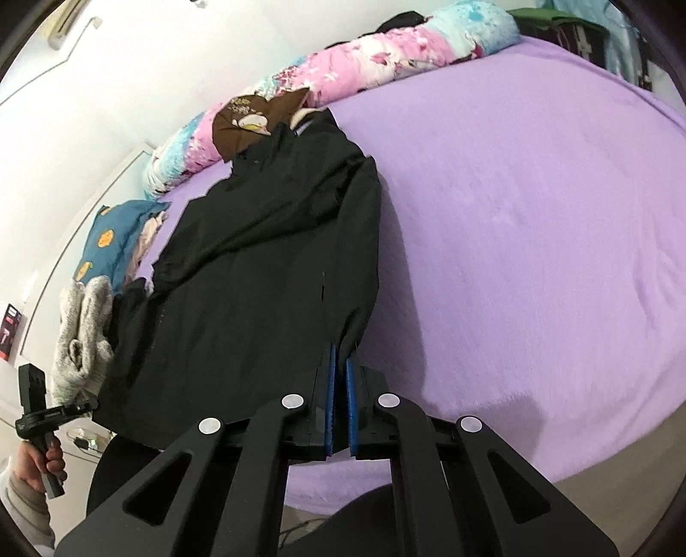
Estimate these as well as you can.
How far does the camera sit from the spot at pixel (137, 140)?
117.6 centimetres
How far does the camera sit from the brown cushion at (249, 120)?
78.8 centimetres
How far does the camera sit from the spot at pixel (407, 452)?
5.6 centimetres
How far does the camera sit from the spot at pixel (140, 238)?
80.0 centimetres
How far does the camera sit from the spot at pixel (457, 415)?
17.3 centimetres
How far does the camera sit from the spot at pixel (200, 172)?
103.6 centimetres
